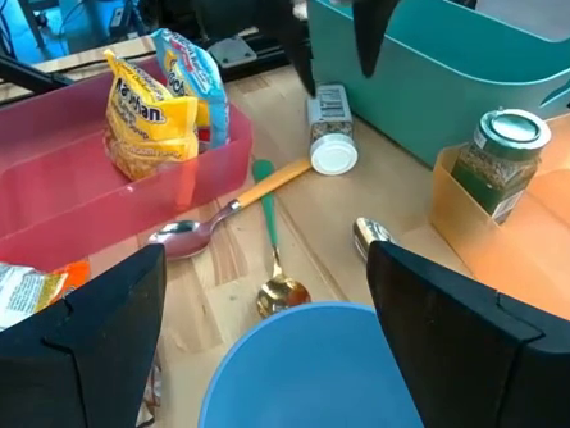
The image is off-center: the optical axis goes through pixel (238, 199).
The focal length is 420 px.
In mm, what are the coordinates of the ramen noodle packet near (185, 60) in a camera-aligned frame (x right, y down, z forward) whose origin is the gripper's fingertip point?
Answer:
(-58, -141, 277)
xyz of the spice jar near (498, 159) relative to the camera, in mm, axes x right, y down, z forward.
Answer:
(182, -24, 287)
